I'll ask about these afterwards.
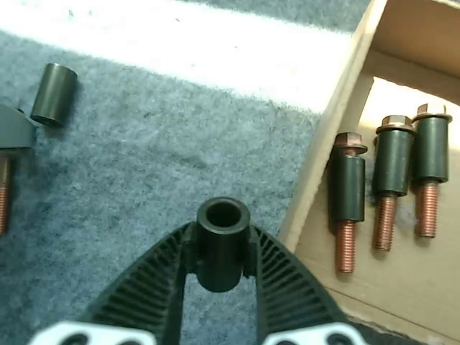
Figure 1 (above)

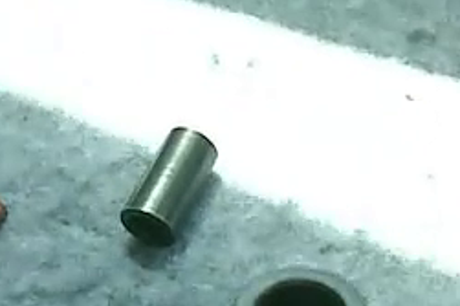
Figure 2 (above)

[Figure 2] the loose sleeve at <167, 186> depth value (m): 0.25
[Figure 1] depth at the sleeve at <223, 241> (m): 0.11
